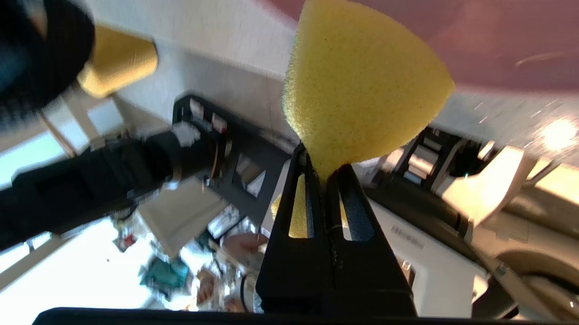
the point at column 511, row 127 distance from the point at column 170, row 234 (m) = 1.53
lens-to-point at column 45, row 266 distance (m) = 3.00
farther of the point at column 170, row 234 and the point at column 542, row 143 = point at column 170, row 234
the point at column 505, row 246 distance to camera (m) = 1.02
3D dist the point at column 505, row 246 to the point at column 45, row 266 (m) = 3.91
viewer distance to the point at column 511, row 127 (m) = 0.20
depth margin the point at column 560, row 262 over the point at column 484, row 262 (m) = 0.57
the point at column 484, row 262 to the point at column 560, row 262 dist (m) = 0.87
